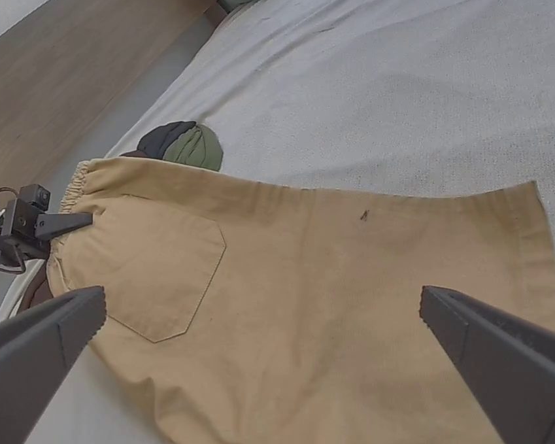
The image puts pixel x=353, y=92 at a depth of 0.410 metres.
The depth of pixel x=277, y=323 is 0.261 metres.
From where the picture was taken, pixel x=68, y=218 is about 0.342 metres away.
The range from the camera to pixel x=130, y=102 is 1.015 metres.
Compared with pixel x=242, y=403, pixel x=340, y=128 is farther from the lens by 0.149 metres.
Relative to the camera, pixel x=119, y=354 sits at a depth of 0.283 metres.
